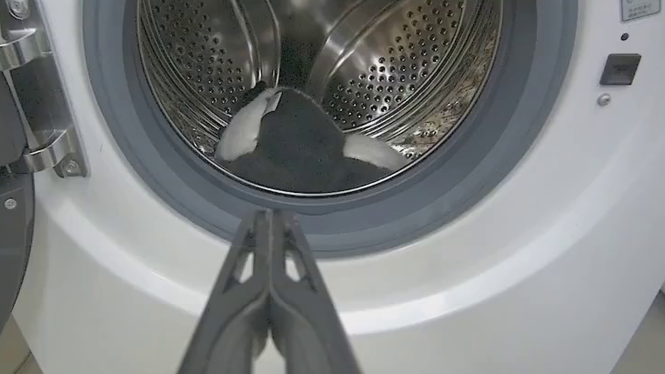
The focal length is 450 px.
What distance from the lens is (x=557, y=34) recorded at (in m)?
0.319

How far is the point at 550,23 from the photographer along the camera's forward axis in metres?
0.315

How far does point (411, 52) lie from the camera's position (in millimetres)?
683

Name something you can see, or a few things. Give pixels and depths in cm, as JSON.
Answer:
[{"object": "grey door seal", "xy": [519, 137], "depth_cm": 35.9}, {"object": "plush toy", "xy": [300, 151], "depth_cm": 48.3}]

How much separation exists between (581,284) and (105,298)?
43.5cm

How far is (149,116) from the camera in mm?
364

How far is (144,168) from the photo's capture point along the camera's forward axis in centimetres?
35.0

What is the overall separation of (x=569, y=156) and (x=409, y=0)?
1.257 feet

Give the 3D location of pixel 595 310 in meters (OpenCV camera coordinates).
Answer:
(0.241, 0.116, 0.438)

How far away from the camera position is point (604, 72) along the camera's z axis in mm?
338

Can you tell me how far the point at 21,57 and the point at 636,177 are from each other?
0.452 m

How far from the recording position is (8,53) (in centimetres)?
26.4

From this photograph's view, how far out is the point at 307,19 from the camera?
65.3 cm

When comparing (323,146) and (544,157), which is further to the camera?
(323,146)

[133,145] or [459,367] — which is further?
[459,367]

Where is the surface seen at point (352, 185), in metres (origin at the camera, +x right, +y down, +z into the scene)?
(0.018, -0.001, 0.483)

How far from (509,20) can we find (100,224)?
1.225 ft
